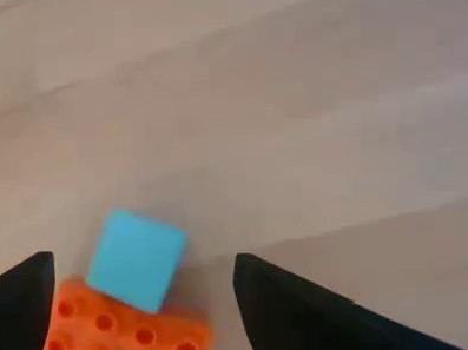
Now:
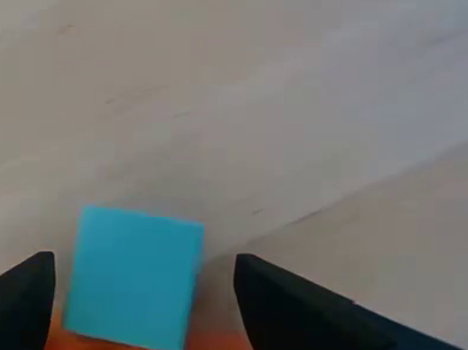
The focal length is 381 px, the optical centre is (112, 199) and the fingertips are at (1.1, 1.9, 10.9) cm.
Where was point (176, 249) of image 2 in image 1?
[166, 247]
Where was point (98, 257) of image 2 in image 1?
[116, 243]
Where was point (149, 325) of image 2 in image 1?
[139, 291]
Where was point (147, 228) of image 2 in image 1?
[151, 230]
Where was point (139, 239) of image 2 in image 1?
[144, 236]
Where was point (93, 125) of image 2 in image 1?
[138, 153]
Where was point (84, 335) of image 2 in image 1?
[98, 290]
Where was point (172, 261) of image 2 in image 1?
[162, 254]
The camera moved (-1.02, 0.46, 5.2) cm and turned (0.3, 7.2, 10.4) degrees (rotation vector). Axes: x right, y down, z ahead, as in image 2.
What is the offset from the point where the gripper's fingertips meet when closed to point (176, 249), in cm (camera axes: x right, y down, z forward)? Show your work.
Match in image 1: (166, 247)
Lens distortion: small
With the camera's turn undone = (166, 247) rotated by (-0.3, -7.2, -10.4) degrees = (126, 242)
Parallax in x = 126 − 176 = -50 px
Pixels from centre = 126 − 112 = 14 px
Depth = (focal length × move right − pixels from centre × move ahead) / parallax = (381 × (-1.02) − 14 × 5.2) / (-50) = (-388.62 − 72.8) / (-50) = -461.42 / (-50) = 9.2 cm
Right of the camera = (x − centre x) × depth / focal length = (176 − 112) × 9.2 / 381 = 1.5 cm
Down from the camera = (y − centre y) × depth / focal length = (249 − 199) × 9.2 / 381 = 1.2 cm
Offset = (right, down, depth) − fingertips = (1.5, 1.2, 9.2) − (1.1, 1.9, 10.9) = (0.4, -0.7, -1.7) cm
Is that point where the fingertips would close? maybe
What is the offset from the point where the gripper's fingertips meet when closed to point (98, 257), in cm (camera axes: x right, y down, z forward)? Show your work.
Match in image 1: (116, 243)
Lens distortion: small
With the camera's turn undone = (116, 243) rotated by (-0.3, -7.2, -10.4) degrees = (76, 248)
Parallax in x = 76 − 98 = -22 px
Pixels from centre = 76 − 112 = -36 px
Depth = (focal length × move right − pixels from centre × move ahead) / parallax = (381 × (-1.02) − (-36) × 5.2) / (-22) = (-388.62 − (-187.2)) / (-22) = -201.42 / (-22) = 9.2 cm
Right of the camera = (x − centre x) × depth / focal length = (98 − 112) × 9.2 / 381 = -0.3 cm
Down from the camera = (y − centre y) × depth / focal length = (257 − 199) × 9.2 / 381 = 1.4 cm
Offset = (right, down, depth) − fingertips = (-0.3, 1.4, 9.2) − (1.1, 1.9, 10.9) = (-1.4, -0.5, -1.7) cm
Is that point where the fingertips would close? maybe
